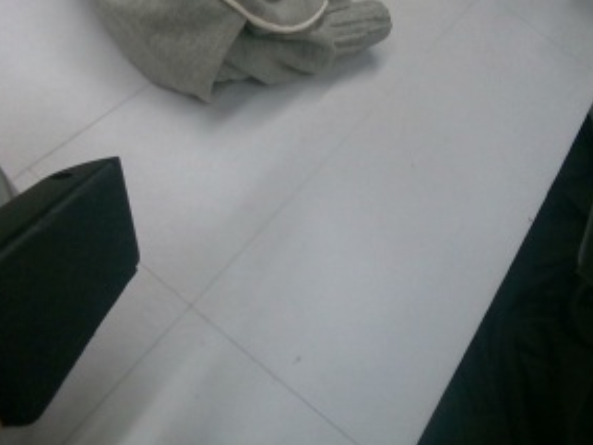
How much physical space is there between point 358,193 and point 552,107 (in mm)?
161

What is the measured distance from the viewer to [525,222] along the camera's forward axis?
240 millimetres

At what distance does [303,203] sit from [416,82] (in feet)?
0.37

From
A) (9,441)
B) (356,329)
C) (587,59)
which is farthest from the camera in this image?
(587,59)

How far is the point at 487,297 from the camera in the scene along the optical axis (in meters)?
0.22

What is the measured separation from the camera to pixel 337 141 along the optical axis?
238 mm

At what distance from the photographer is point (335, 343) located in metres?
0.19

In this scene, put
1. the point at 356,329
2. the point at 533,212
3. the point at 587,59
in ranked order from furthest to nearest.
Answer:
1. the point at 587,59
2. the point at 533,212
3. the point at 356,329

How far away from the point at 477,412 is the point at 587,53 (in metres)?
0.27

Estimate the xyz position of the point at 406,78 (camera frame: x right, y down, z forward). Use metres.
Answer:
(0.066, -0.087, 0.268)

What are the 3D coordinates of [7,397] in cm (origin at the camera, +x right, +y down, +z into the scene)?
(-3.8, 2.3, 6.3)

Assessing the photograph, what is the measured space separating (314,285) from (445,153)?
4.39 inches

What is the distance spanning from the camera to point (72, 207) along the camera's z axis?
0.07 meters

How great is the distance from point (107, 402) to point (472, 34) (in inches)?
11.79

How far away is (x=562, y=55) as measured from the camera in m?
0.31

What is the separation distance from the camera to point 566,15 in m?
0.33

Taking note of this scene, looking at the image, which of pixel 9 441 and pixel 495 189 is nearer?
pixel 9 441

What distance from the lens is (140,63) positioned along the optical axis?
0.23 metres

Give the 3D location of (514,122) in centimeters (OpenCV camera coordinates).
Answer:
(13.6, -6.2, 27.2)

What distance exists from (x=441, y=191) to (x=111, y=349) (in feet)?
0.57

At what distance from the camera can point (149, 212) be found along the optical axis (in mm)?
204

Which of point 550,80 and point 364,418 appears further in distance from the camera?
point 550,80

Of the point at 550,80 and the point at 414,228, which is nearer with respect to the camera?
the point at 414,228
